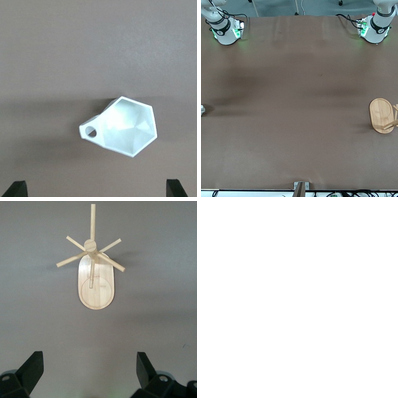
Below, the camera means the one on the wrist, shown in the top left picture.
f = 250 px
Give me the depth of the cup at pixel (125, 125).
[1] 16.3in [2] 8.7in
[1] 16.3in
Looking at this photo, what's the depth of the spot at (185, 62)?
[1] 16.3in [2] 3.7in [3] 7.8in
[1] 16.3in
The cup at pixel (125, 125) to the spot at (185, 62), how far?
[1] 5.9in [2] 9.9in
[1] 5.9in
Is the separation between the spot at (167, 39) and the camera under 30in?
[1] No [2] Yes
[2] Yes
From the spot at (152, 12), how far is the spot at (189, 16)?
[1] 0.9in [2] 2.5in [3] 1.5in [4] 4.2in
[2] 2.5in
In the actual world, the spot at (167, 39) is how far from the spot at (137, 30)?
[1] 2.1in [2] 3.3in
[1] 2.1in
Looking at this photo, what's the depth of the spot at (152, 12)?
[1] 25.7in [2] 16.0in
[2] 16.0in
